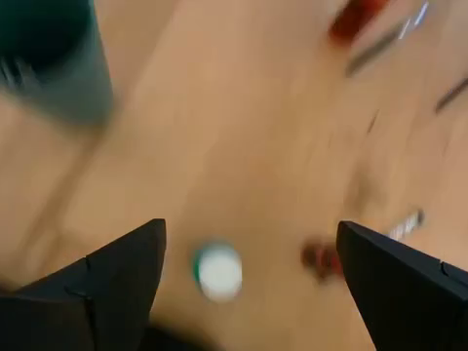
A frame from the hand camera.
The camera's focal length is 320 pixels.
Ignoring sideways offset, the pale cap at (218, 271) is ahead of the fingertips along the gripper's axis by 6.4cm.
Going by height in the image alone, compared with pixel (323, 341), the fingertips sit higher.
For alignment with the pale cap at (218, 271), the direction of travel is left.
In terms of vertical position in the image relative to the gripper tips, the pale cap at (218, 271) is further down.
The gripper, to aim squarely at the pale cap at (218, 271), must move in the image down.
